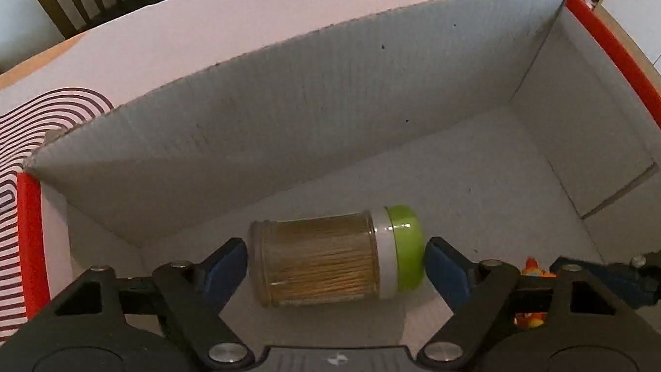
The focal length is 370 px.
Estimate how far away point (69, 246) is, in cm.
11.6
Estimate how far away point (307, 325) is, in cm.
17.9
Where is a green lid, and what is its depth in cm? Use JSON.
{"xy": [408, 250], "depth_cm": 15.4}
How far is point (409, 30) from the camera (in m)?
0.148
